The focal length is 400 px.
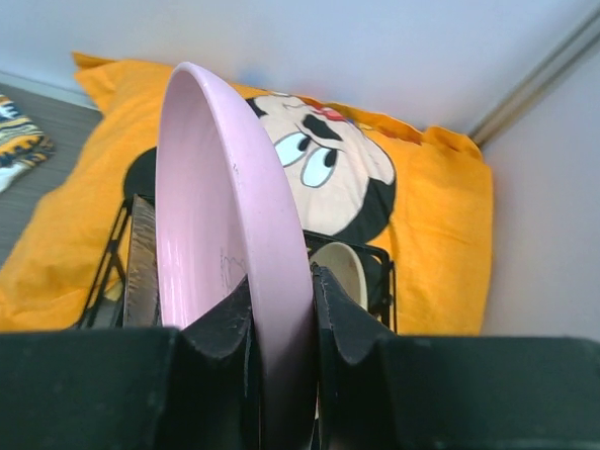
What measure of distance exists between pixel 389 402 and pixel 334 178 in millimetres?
519

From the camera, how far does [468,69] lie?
0.587 m

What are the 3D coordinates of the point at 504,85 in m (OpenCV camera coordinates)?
(0.315, -0.215, 0.604)

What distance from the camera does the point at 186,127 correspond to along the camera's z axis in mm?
209

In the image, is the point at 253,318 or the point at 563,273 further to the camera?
the point at 563,273

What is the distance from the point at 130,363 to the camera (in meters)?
0.033

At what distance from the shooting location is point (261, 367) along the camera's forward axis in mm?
86

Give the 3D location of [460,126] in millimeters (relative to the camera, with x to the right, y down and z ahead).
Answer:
(282, -172, 689)

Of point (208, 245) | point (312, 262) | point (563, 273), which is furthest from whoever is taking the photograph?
point (563, 273)

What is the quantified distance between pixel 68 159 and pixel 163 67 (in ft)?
0.695

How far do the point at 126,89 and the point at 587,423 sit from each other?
2.118ft

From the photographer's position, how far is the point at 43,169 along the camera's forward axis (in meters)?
0.608

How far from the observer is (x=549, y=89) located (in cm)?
55.7

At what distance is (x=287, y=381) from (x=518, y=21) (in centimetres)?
60.0

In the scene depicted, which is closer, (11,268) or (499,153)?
(11,268)

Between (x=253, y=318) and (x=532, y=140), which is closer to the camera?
(x=253, y=318)

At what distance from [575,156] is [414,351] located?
0.580m

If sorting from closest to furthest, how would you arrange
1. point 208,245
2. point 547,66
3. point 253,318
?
1. point 253,318
2. point 208,245
3. point 547,66

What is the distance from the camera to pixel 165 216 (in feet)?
0.830

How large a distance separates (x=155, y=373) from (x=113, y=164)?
527 millimetres

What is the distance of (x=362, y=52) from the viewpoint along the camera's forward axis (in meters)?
0.583

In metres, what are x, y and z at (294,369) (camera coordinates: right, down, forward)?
(-0.001, 0.035, 0.096)

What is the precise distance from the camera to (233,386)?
5.5 cm
